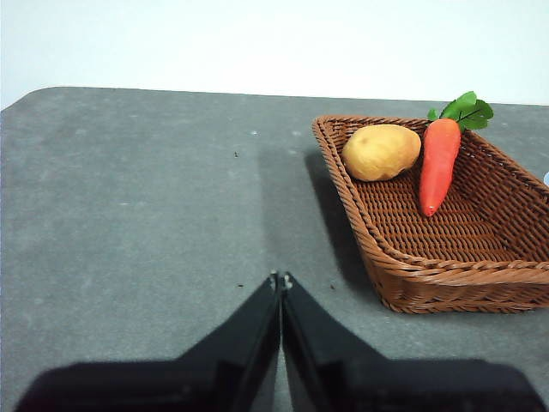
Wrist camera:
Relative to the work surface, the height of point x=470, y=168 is 3.8 cm.
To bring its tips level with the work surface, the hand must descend 12.3 cm.
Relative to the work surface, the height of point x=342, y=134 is 4.5 cm.
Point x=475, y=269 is 6.4 cm above the work surface.
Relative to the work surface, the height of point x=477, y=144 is 6.0 cm.
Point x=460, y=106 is 9.0 cm above the work surface.
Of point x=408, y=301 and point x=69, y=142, point x=408, y=301 is higher.
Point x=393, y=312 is 0.0 cm above the work surface.
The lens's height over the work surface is 21.6 cm.
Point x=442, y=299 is 2.4 cm above the work surface.
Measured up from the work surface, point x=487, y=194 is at 3.1 cm.
